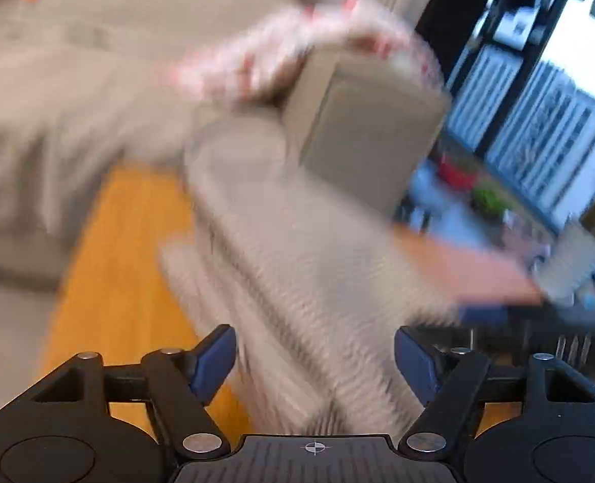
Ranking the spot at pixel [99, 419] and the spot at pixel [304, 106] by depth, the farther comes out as the spot at pixel [304, 106].
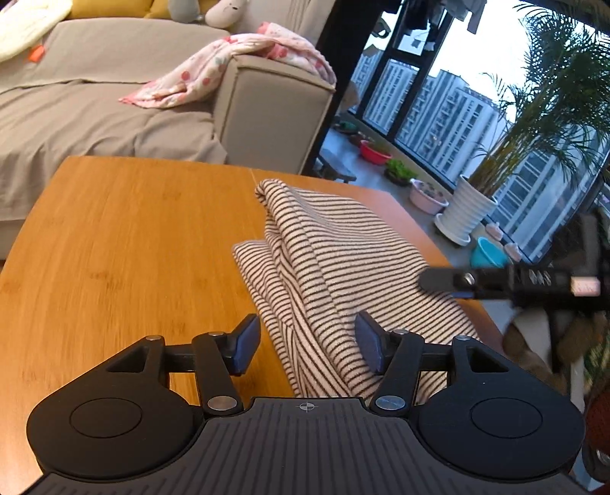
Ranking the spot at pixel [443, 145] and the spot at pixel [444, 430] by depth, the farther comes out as the spot at pixel [443, 145].
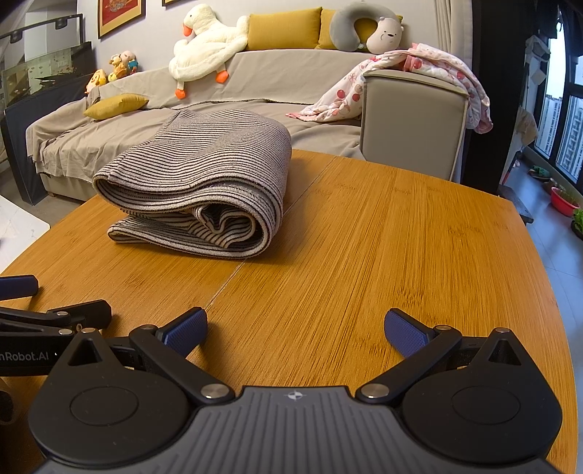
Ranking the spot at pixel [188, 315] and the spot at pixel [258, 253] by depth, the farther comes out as the spot at pixel [258, 253].
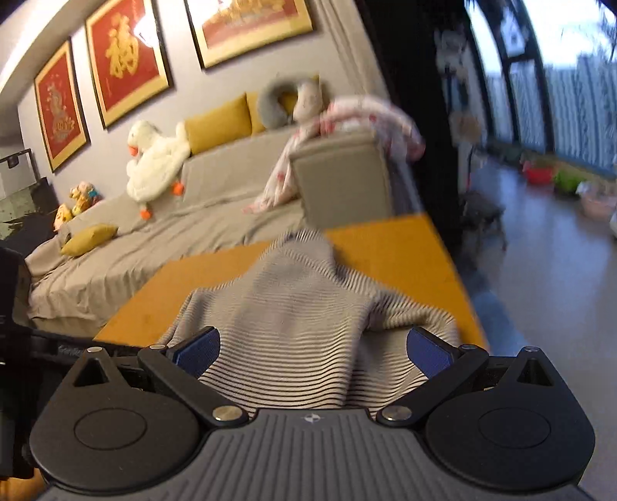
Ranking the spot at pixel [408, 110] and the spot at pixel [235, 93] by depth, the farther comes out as the spot at pixel [235, 93].
